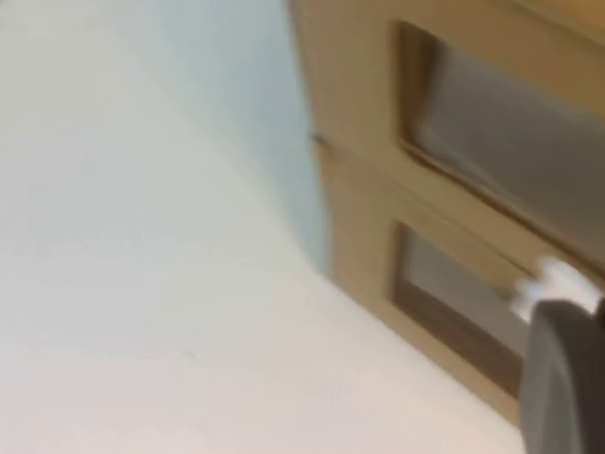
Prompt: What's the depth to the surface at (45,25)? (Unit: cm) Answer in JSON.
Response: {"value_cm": 68.5}

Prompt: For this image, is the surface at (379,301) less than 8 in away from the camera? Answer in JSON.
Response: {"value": false}

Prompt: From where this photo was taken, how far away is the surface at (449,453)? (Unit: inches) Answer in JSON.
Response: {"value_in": 17.9}

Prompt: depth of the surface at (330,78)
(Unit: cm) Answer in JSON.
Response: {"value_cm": 31.5}

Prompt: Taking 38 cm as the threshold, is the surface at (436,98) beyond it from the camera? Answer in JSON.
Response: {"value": false}

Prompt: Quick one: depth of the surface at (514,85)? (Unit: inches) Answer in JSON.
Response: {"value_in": 9.7}

